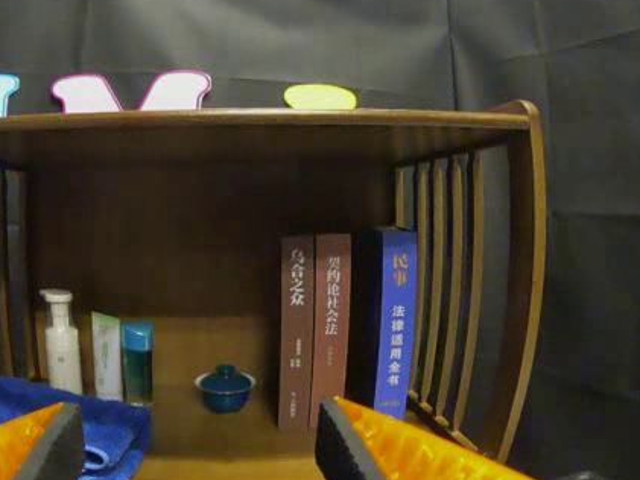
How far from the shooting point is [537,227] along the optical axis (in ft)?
1.251

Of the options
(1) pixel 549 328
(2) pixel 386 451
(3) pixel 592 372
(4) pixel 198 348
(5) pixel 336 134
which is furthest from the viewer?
(1) pixel 549 328

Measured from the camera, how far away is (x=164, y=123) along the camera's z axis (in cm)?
33.2

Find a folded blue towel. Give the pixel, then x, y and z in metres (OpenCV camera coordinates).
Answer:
(117,435), at (-0.176, 0.215, 0.405)

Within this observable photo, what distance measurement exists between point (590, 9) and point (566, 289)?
670mm

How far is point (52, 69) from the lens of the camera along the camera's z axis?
957 millimetres

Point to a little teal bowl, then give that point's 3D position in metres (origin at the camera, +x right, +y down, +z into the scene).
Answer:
(225,386), at (-0.107, 0.207, 0.576)

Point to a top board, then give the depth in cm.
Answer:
(207,126), 34.7 cm

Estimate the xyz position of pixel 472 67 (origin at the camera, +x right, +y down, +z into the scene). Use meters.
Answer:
(0.420, -0.497, 1.196)

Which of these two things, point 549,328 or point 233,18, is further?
point 233,18

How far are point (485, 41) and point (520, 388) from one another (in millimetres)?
1088

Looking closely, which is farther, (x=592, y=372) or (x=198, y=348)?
(x=592, y=372)

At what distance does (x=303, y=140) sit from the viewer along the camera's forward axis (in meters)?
0.438

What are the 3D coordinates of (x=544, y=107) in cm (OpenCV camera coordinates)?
(52.0, -31.9, 100.1)

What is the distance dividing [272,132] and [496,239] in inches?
31.88

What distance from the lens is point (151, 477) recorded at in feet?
1.362

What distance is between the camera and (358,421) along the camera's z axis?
137 mm

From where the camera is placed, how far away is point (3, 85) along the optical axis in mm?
921

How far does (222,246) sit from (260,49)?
0.655 metres

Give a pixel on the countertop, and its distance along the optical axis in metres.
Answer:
[222, 473], 0.442 metres

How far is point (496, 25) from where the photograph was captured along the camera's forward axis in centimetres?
111.6
